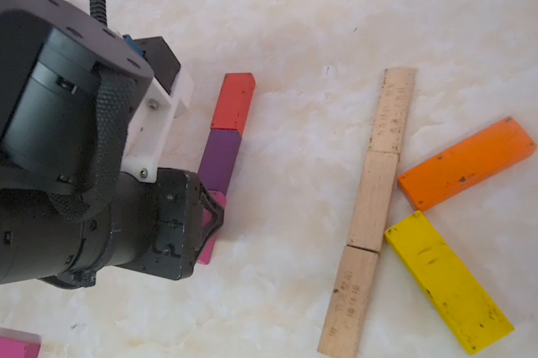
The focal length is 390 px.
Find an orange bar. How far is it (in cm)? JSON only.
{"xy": [503, 145], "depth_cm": 27.8}
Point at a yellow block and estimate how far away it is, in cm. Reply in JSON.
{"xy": [457, 295], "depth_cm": 25.4}
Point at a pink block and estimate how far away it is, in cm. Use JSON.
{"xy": [6, 355], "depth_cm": 35.9}
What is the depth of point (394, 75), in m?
0.327
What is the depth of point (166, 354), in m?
0.323
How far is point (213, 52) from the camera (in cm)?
42.9
